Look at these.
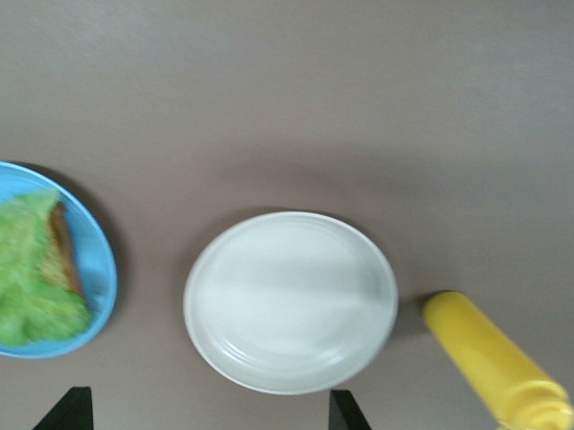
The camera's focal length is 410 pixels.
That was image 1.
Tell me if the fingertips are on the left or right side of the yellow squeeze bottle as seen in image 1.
left
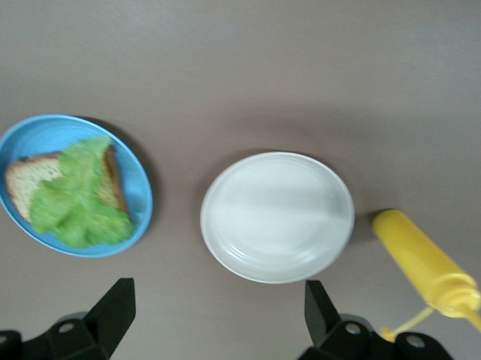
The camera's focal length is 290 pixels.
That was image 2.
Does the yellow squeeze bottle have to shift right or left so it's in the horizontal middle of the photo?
left
